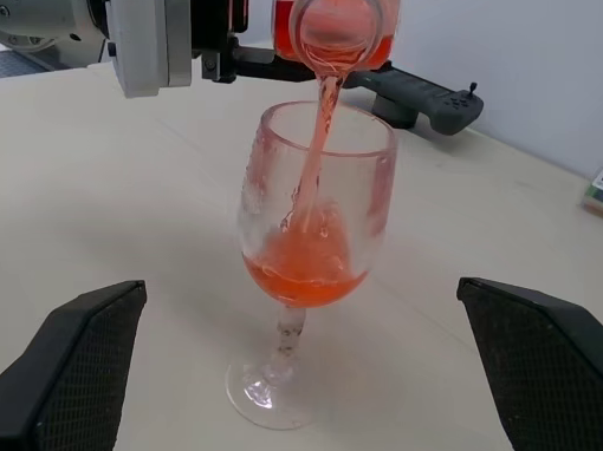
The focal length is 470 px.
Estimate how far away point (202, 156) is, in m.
0.506
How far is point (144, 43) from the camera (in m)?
0.190
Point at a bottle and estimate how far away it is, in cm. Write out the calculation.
Position in the image: (324, 39)
Edge pixels: (273, 21), (397, 21)
Apparent size = 397 - 273 = 124 px
True size ≈ 5.0 cm
Distance = focal length * true size / apparent size = 470 * 5.0 / 124 = 19.0 cm
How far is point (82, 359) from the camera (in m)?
0.070
